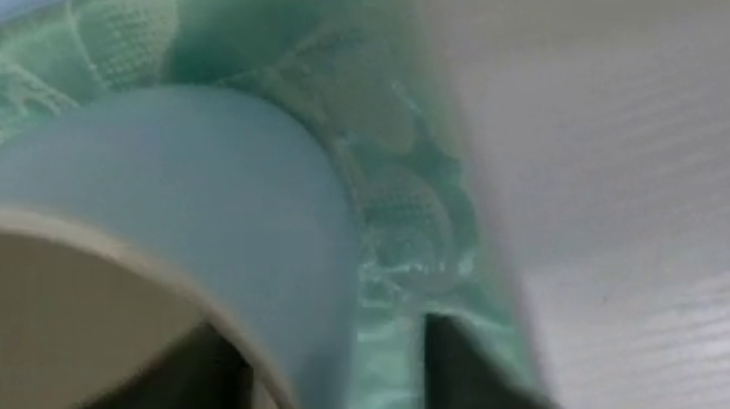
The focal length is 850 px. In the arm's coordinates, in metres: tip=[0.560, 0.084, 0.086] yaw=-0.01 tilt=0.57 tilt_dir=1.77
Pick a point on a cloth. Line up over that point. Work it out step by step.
Cloth: pixel (293, 11)
Spot straight below the gripper: (376, 230)
Gap right in the picture ≈ -0.019 m
Gap up in the picture ≈ 0.051 m
Picture right, in the arm's axes = (cos(yaw), sin(yaw)) = (cos(-0.01), sin(-0.01)) = (1.000, -0.010)
Picture up, in the arm's axes = (-sin(yaw), cos(yaw)) = (0.010, 1.000)
Move = gap right × picture right + gap up × picture up = -0.019 × (1.000, -0.010) + 0.051 × (0.010, 1.000) = (-0.018, 0.051) m
Goal = tip + move = (0.560, 0.084) + (-0.018, 0.051) = (0.542, 0.135) m
Distance to move = √((-0.018)² + 0.051²) = 0.054 m
Lined up before moving (within 0.02 m)? 0.054 ≥ 0.02, so no
